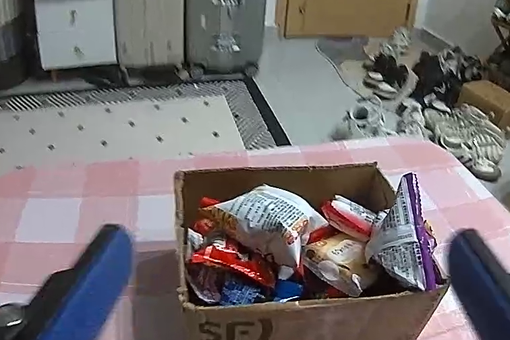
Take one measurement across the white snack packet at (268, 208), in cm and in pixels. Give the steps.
Actual size ≈ 5.6 cm
Opposite edges: (246, 245), (281, 189)
Size in pixels = sqrt((281 - 246)^2 + (245 - 189)^2) = 66 px
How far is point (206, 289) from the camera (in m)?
0.322
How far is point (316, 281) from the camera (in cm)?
34.1
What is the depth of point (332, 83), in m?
2.046
